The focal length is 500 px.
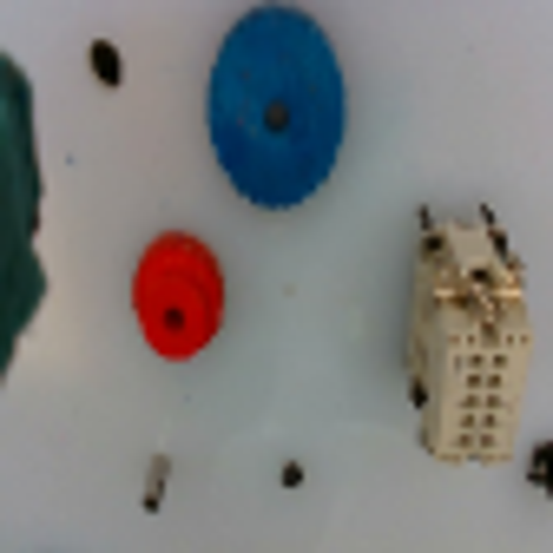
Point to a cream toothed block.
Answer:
(470, 332)

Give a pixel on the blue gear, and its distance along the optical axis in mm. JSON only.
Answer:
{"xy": [273, 102], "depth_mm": 239}

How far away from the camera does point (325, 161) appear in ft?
0.83

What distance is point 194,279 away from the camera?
0.28 metres

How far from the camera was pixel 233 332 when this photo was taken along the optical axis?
29.6 cm

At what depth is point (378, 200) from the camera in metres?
0.27

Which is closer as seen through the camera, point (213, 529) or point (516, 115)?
point (516, 115)

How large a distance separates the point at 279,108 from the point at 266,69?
2.1 cm

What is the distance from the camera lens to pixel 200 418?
1.020 feet

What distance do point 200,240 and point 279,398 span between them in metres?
0.11

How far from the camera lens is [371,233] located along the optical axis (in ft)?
0.89

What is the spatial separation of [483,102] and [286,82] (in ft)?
0.35

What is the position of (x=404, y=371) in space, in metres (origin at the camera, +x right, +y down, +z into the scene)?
(0.077, 0.058, 0.297)

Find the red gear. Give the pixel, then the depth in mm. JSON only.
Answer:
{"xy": [181, 292], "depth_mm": 276}

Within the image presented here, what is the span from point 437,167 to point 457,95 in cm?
4.1

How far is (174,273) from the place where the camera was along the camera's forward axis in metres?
0.28

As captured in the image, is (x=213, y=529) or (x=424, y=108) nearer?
(x=424, y=108)

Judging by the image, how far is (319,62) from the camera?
0.23 meters

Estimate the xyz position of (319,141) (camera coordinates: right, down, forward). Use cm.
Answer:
(2.0, -6.9, 24.7)
